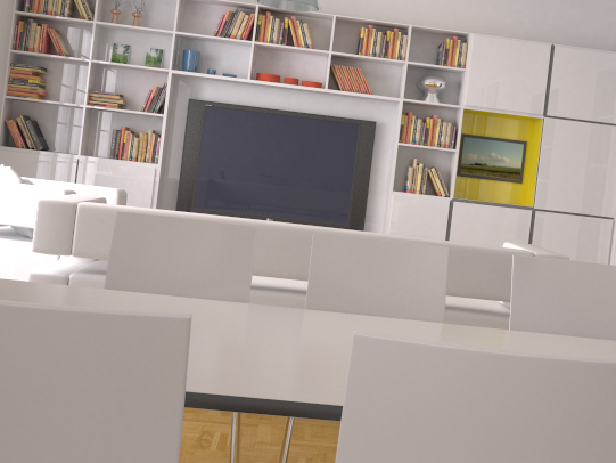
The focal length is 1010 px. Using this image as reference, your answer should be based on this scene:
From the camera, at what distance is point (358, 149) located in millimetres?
8968

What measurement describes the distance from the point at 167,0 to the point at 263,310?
6.49 meters

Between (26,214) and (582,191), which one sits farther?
(582,191)

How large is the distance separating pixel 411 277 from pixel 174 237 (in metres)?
0.82

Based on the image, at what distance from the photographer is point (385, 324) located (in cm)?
294

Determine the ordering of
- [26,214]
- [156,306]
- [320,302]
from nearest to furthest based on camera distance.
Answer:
1. [156,306]
2. [320,302]
3. [26,214]

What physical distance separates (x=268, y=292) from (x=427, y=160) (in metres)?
4.35

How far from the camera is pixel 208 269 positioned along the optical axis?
3.45 m

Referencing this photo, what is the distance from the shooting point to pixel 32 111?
901cm

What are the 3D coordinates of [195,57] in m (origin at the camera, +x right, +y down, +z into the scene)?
(-0.97, -1.50, 8.78)

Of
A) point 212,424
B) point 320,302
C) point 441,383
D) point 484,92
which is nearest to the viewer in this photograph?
point 441,383

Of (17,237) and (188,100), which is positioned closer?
(17,237)

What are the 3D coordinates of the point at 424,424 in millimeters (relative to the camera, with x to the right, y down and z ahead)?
(169, 280, 1473)

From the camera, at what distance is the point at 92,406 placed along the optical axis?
4.83 feet

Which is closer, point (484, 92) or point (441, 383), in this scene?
point (441, 383)

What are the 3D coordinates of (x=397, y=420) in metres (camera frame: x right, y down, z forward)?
(0.13, 0.27, 1.48)

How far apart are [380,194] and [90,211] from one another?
4460 millimetres

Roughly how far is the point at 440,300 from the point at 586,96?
5851 mm

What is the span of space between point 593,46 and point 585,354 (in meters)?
6.91

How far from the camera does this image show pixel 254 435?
4.36 metres

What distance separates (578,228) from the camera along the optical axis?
882cm

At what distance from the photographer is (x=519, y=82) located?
8724 mm

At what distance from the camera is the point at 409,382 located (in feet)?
4.76
